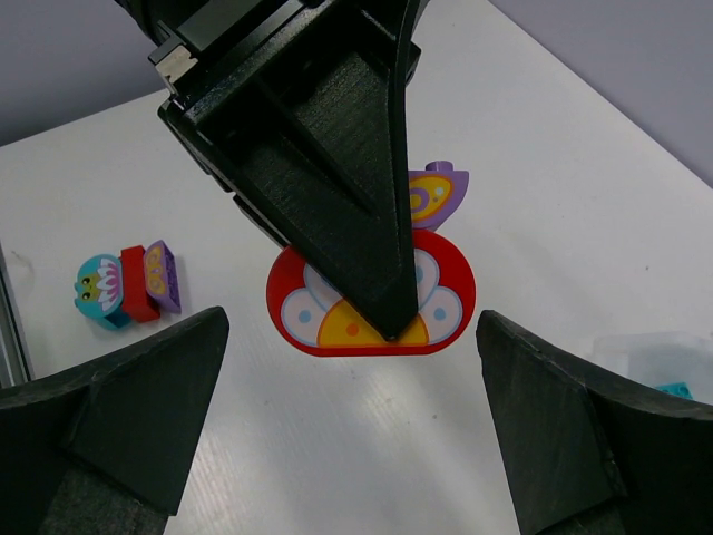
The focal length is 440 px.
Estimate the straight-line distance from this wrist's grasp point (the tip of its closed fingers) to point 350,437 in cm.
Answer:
24.3

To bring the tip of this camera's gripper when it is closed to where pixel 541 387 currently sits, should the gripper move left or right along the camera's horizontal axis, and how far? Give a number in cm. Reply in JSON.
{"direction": "right", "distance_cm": 4.3}

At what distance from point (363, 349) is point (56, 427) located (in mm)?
78

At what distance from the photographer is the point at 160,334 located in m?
0.118

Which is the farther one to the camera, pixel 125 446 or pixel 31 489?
pixel 125 446

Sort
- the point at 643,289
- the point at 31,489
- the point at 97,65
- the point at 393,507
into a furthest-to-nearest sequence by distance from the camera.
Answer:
the point at 97,65 > the point at 643,289 > the point at 393,507 > the point at 31,489

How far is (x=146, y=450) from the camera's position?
3.86 inches

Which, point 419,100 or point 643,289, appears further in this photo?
point 419,100

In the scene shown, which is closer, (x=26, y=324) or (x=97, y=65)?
(x=26, y=324)

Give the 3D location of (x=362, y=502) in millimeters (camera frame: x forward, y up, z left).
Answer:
(336, -183, 2)

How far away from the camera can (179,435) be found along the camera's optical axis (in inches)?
4.53

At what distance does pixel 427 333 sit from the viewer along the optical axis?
0.131m

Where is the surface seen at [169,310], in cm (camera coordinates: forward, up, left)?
(40.3, -4.1, 18.0)

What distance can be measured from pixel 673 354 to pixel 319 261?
0.335m

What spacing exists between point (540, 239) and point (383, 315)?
0.376 metres

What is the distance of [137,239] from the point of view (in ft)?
1.455

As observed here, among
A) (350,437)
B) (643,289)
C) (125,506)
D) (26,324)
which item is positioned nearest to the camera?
(125,506)

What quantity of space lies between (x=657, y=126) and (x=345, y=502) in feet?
1.768

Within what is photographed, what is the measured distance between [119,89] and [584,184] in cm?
58.3

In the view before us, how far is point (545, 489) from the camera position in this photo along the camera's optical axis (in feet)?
0.302

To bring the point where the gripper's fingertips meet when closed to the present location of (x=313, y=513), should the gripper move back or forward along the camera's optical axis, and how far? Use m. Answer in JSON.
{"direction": "forward", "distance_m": 0.183}

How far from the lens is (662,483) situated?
5.7 centimetres

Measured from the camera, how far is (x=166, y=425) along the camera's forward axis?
10.8 cm

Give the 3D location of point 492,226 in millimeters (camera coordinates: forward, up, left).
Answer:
(460, 41, -135)

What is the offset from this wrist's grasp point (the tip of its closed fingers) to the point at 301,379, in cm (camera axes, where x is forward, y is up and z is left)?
(23.1, -8.1, 5.0)

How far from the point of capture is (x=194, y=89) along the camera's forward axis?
0.113m

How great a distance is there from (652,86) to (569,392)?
1.858ft
